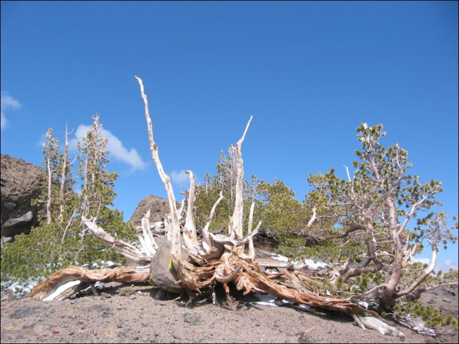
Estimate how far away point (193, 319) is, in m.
5.35
